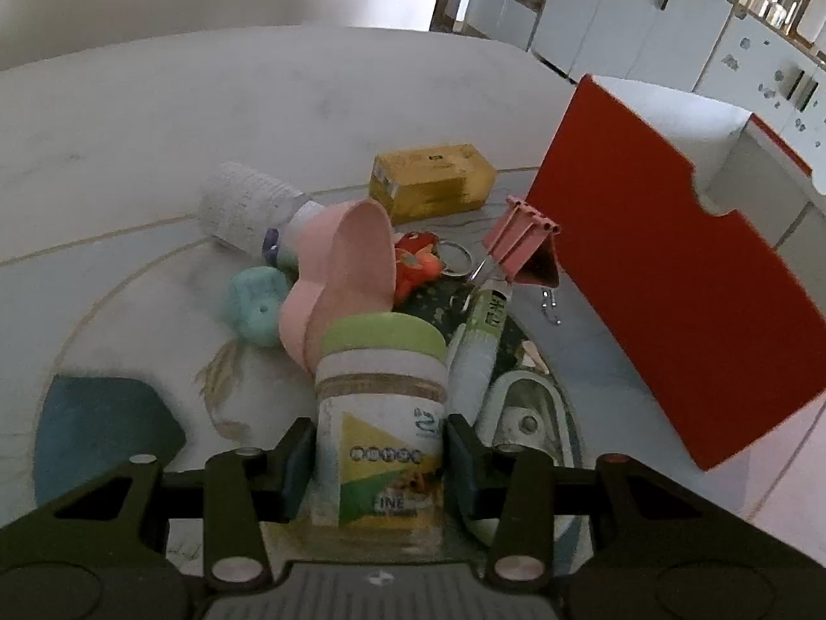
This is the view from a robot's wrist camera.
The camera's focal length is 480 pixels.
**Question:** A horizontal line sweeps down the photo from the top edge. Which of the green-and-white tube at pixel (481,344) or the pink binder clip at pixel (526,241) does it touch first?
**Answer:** the pink binder clip

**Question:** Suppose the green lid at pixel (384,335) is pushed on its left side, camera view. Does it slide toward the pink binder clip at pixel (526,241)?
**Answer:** yes

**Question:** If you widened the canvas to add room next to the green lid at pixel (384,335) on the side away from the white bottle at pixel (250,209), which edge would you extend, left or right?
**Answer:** right

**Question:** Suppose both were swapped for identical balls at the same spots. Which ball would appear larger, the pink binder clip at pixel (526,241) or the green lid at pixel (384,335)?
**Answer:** the green lid

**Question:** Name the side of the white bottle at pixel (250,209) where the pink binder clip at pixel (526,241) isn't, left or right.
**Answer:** left

